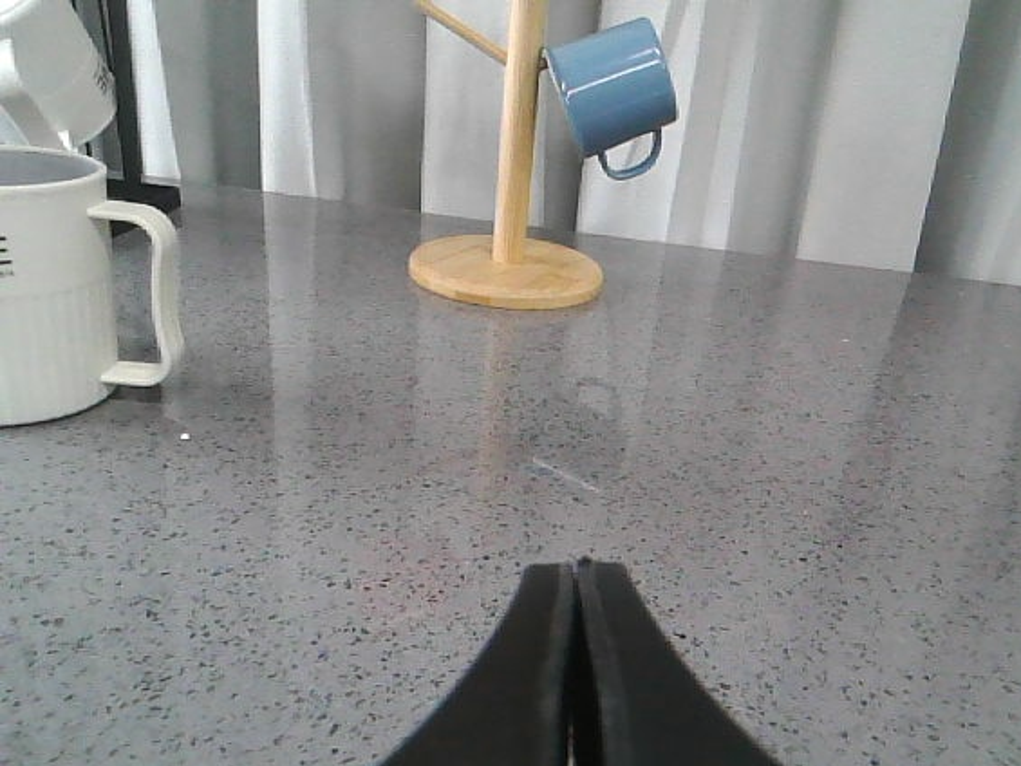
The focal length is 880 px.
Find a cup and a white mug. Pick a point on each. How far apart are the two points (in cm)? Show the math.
Cup: at (611, 76), depth ≈ 52.4 cm
White mug: at (62, 369), depth ≈ 35.5 cm
Offset across the image ≈ 28.8 cm
Depth offset = 52.4 - 35.5 = 16.9 cm
Total distance = √(offset across the image² + depth offset²) = √(28.8² + 16.9²) = 33.4 cm
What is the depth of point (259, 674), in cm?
25.1
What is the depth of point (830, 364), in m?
0.517
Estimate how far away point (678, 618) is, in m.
0.292
